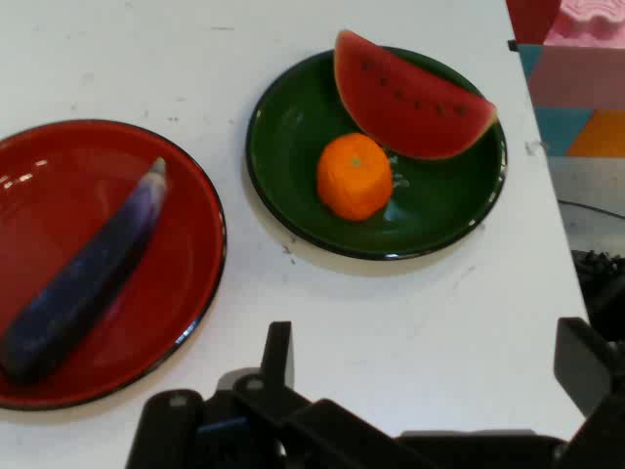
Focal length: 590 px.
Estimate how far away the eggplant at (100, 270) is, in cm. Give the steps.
Physical span: about 16.9 cm
Edges: (6, 375), (163, 202)
Span in pixels = sqrt((163 - 6)^2 + (375 - 202)^2) = 234 px
Depth = focal length * physical span / span in pixels = 590 * 16.9 / 234 = 42.6 cm
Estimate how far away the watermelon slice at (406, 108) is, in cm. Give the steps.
Physical span: about 13.4 cm
Edges: (335, 72), (475, 143)
Span in pixels = sqrt((475 - 335)^2 + (143 - 72)^2) = 157 px
Depth = focal length * physical span / span in pixels = 590 * 13.4 / 157 = 50.4 cm
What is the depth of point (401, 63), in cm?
49.1
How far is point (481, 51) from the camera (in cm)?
60.4
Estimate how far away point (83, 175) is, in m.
0.512
